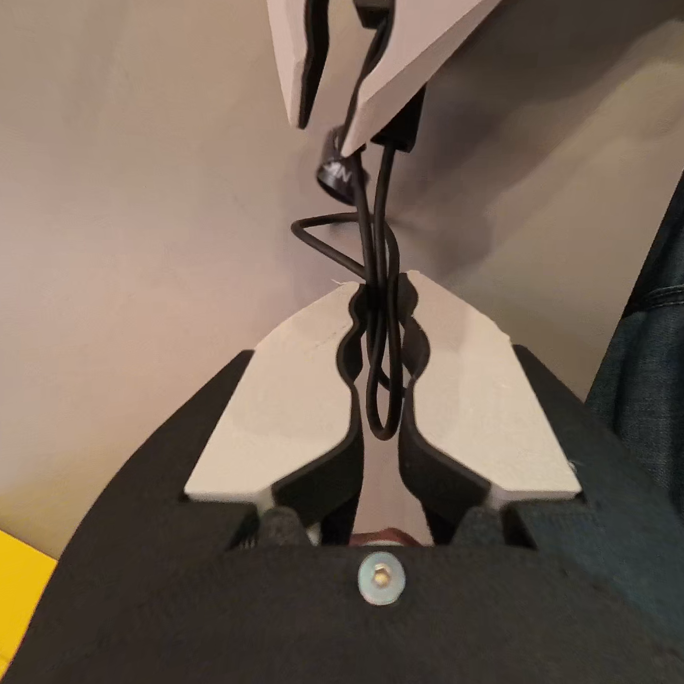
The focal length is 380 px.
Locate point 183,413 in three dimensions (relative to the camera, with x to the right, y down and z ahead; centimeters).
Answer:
(-3.1, 1.4, 8.2)

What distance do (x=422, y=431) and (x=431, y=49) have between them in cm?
9.7

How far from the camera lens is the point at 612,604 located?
0.150ft

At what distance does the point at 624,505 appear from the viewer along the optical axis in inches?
2.29

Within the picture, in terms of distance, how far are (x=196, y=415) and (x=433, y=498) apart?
49 millimetres

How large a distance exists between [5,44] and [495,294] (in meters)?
0.310

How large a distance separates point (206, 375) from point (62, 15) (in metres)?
0.218

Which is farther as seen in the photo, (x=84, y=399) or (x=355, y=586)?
(x=84, y=399)

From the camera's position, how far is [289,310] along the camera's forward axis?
0.198 meters

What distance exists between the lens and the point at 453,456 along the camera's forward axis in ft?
0.223

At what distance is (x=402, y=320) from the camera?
4.93 inches

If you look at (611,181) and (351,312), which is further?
(611,181)

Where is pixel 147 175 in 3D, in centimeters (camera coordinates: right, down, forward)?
(-10.4, -9.1, 21.4)

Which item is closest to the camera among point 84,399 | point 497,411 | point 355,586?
point 355,586

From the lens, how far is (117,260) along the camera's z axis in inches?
8.78

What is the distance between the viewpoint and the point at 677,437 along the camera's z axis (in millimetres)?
167

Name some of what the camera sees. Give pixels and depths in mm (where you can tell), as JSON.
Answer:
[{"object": "cable", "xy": [380, 329]}, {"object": "silver screw", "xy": [381, 578], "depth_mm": 54}]

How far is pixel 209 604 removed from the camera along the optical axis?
5.1 centimetres
